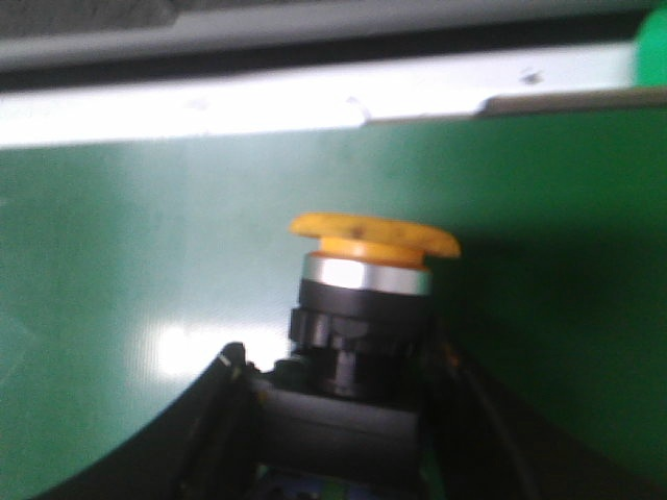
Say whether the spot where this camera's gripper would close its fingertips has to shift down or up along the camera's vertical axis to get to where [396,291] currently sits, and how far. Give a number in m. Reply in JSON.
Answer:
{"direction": "up", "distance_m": 0.022}

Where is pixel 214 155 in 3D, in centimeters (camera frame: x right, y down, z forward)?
(-3.6, -2.5, 15.9)

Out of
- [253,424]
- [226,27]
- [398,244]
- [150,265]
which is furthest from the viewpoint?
[226,27]

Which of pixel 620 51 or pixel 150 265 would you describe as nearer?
pixel 150 265

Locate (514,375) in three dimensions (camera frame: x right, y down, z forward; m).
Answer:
(0.049, 0.037, 0.138)

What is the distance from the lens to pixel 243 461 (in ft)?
0.23

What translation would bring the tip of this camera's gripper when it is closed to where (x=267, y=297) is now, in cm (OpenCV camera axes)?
(-2.1, -1.4, 3.4)

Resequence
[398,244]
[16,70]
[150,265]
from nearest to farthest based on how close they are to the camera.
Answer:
[398,244], [150,265], [16,70]

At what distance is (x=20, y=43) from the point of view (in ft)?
0.65

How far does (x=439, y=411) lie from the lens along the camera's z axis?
0.08 metres

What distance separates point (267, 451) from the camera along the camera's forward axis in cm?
7.5

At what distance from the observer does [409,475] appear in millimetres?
87

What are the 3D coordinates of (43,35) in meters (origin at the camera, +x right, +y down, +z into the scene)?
(-0.106, -0.075, 0.191)

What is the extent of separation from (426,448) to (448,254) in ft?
0.15

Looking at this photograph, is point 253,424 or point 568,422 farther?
point 568,422

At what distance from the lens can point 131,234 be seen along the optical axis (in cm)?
15.9

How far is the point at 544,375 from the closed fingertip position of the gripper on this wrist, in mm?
58

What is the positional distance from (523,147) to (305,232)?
0.246ft

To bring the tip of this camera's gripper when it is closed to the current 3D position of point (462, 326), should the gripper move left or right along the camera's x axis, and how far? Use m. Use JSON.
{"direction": "right", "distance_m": 0.033}

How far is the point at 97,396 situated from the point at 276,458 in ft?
0.31

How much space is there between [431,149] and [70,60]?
16.0 cm

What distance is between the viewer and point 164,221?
15.8 centimetres

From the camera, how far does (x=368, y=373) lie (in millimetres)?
97

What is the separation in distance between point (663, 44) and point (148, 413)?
0.20m

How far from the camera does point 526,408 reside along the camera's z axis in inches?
3.22

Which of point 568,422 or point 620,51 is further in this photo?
point 620,51

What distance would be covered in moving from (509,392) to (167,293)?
105 millimetres
